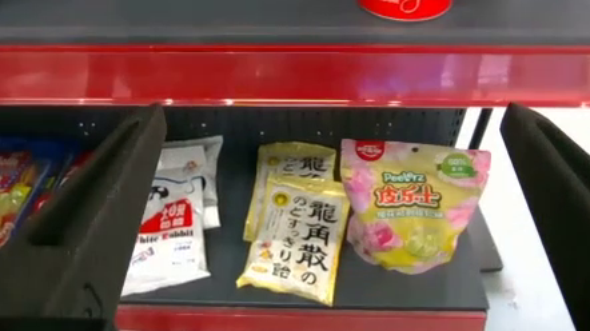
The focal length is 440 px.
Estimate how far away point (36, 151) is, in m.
0.752
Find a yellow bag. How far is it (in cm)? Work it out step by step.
Pixel: (294, 251)
Endpoints: (259, 229), (340, 245)
Apparent size = √((340 - 259)² + (245 - 229)²) = 83 px
Physical size ≈ 11.9 cm
Distance = focal length × physical size / apparent size = 440 × 11.9 / 83 = 63.1 cm
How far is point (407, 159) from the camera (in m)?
0.522
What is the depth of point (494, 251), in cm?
122.1
